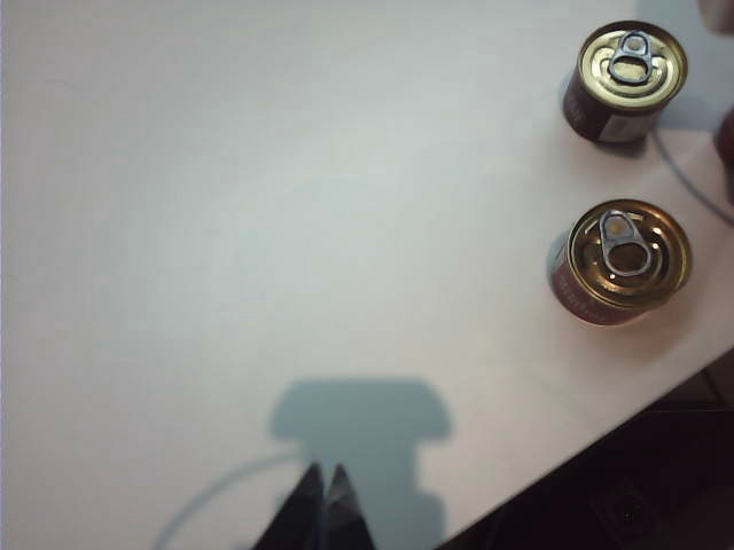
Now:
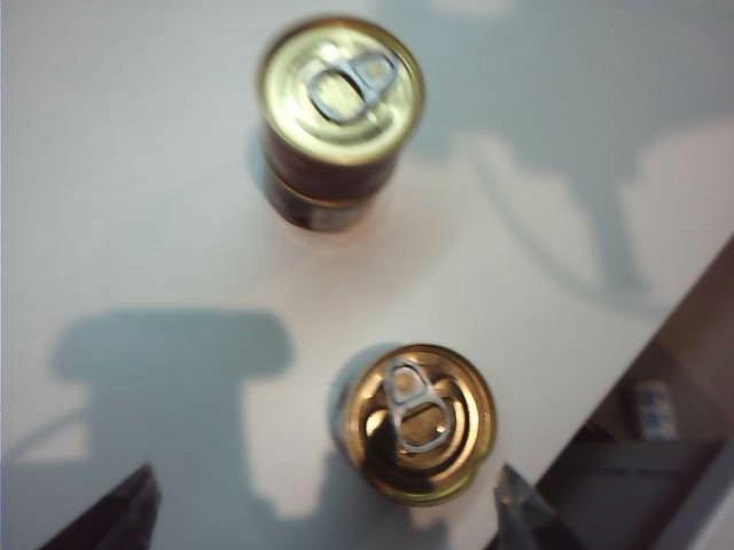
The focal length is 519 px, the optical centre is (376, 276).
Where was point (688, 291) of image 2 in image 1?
out of view
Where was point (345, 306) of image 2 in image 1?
[570, 195]
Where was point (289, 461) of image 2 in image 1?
[514, 292]
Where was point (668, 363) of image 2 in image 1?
out of view
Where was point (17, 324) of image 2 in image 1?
[353, 179]
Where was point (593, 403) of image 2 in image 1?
out of view
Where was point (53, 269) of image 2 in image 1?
[376, 150]
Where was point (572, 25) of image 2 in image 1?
out of view
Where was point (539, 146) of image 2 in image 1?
out of view
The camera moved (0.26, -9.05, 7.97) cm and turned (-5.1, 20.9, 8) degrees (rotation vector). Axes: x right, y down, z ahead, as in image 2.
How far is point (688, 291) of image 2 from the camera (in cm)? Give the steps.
Match in image 1: out of view, so can't triangulate
Depth ≈ 26.0 cm
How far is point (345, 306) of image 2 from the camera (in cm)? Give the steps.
Match in image 1: (570, 195)
Lens distortion: small
Without the rotation = (570, 195) rotated by (5.1, -20.9, -8) degrees = (359, 141)
Disparity in y = 141 - 306 = -165 px
Pixels from centre = 141 - 276 = -135 px
Depth = (focal length · move down - pixels from centre · move ahead) / disparity = (519 · (-9.05) - (-135) · 7.97) / (-165) = (-4696.95 - (-1075.95)) / (-165) = -3621 / (-165) = 21.9 cm
